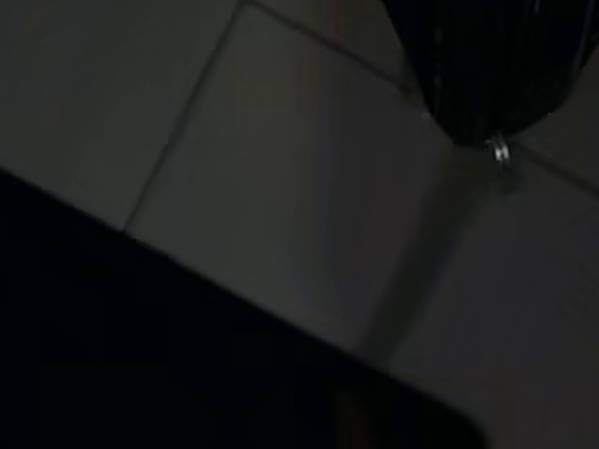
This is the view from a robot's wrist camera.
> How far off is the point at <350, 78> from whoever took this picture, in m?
0.726
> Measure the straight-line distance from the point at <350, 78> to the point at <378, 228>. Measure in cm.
14.1
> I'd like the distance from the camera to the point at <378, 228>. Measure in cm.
73.1
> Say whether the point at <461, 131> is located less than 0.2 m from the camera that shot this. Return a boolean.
true
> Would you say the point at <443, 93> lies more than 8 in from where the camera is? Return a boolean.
false
